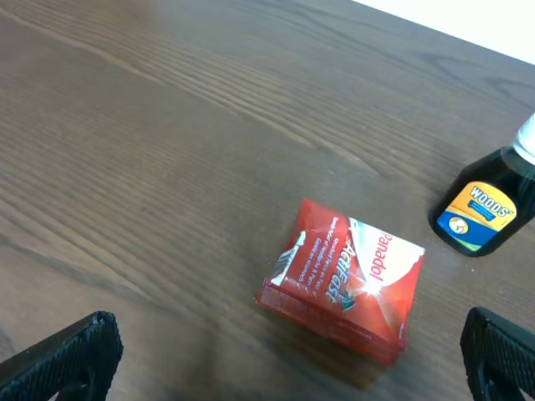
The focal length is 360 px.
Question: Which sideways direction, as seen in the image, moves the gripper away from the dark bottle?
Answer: left

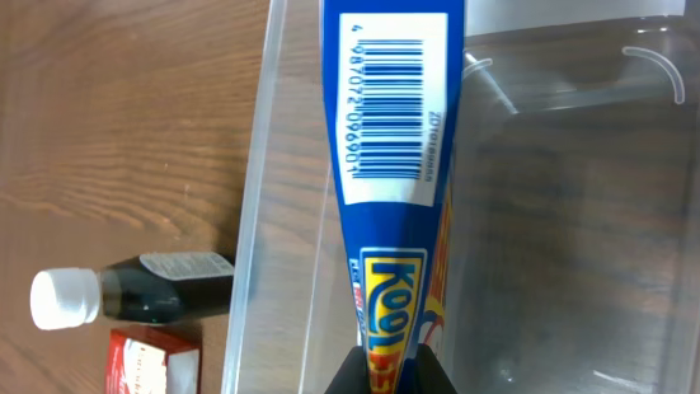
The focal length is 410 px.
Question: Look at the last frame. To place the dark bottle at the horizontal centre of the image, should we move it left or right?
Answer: right

